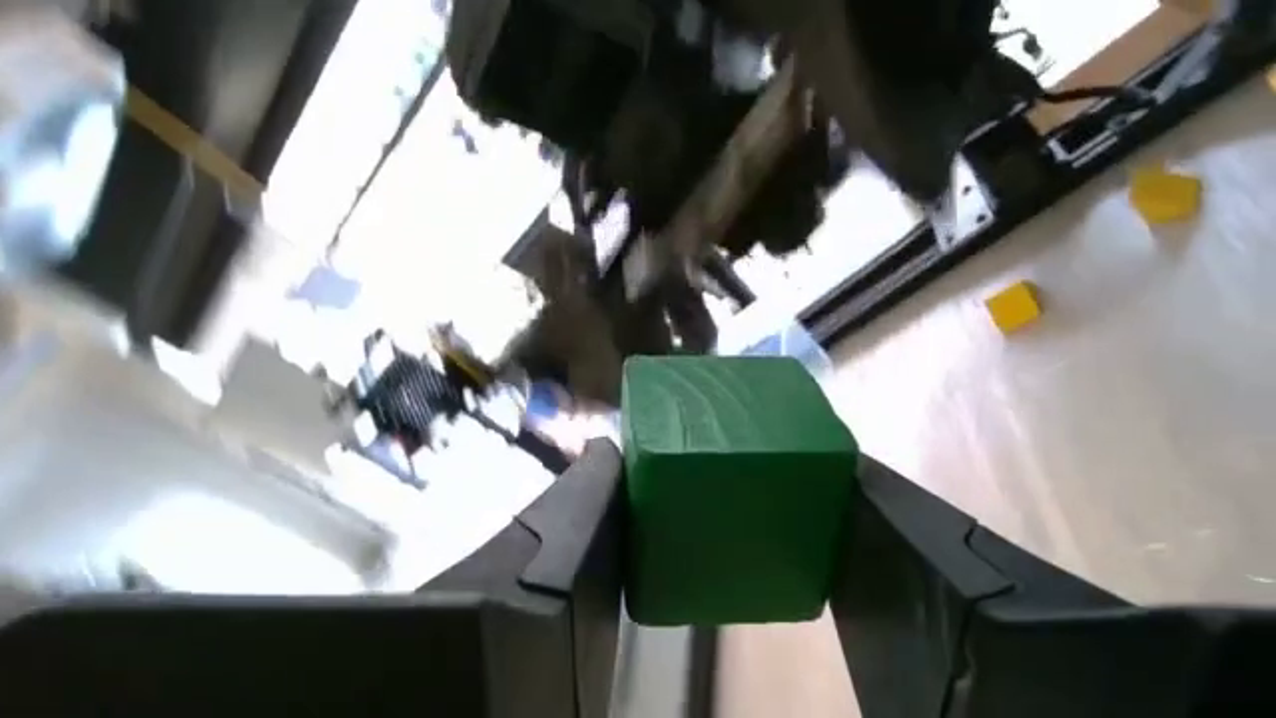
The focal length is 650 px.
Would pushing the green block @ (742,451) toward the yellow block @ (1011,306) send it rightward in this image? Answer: Yes
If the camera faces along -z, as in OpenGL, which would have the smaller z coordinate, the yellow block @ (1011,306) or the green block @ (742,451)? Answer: The yellow block
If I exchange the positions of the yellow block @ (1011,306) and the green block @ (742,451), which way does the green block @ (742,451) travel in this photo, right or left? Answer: Right
